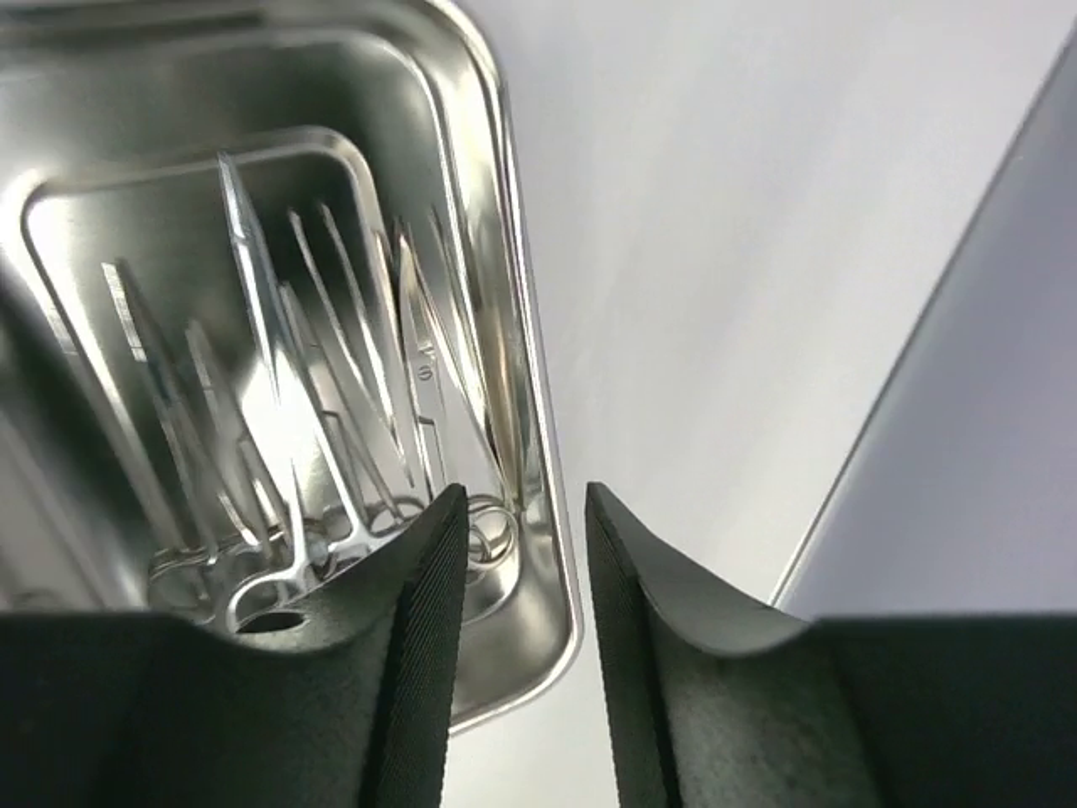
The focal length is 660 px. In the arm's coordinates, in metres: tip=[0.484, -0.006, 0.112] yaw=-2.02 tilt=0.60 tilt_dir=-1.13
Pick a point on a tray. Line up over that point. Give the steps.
Tray: at (507, 221)
Going straight down, the gripper lands at: (424, 364)
Gap right in the picture ~ 0.022 m
Gap up in the picture ~ 0.051 m
Picture right, in the arm's axes = (cos(yaw), sin(yaw)) = (cos(-2.02), sin(-2.02)) = (-0.434, -0.901)
Picture up, in the arm's axes = (-sin(yaw), cos(yaw)) = (0.901, -0.434)
Move = gap right * picture right + gap up * picture up = 0.022 * (-0.434, -0.901) + 0.051 * (0.901, -0.434) = (0.036, -0.042) m
New position = tip + move = (0.484, -0.006) + (0.036, -0.042) = (0.520, -0.048) m
Length of the move = sqrt(0.036**2 + (-0.042)**2) = 0.055 m
Already lined up (within 0.02 m)? 0.055 >= 0.02, so no
